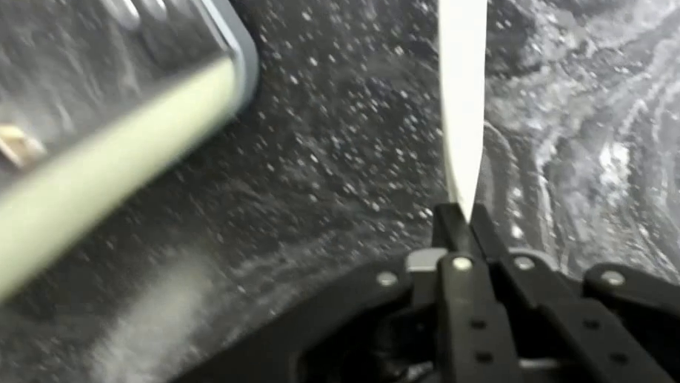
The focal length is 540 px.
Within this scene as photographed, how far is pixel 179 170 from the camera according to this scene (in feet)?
0.846

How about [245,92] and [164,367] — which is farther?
[164,367]

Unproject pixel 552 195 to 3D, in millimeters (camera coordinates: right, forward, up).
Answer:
(94, 236, -2)

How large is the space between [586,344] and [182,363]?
0.842 ft

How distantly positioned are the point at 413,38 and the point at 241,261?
0.136m

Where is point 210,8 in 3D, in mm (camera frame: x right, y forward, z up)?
(-49, 209, 70)

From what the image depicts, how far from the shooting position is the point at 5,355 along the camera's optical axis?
317mm

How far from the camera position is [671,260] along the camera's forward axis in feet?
0.790

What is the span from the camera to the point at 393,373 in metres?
0.125

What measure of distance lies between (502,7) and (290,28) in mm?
86

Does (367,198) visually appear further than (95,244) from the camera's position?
No

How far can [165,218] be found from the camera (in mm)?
269

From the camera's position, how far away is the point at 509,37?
21.4cm

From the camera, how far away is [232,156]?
0.251 meters

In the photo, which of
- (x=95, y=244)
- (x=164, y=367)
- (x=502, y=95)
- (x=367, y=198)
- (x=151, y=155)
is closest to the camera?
(x=151, y=155)

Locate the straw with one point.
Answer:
(463,46)

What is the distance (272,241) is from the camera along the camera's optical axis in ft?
0.872
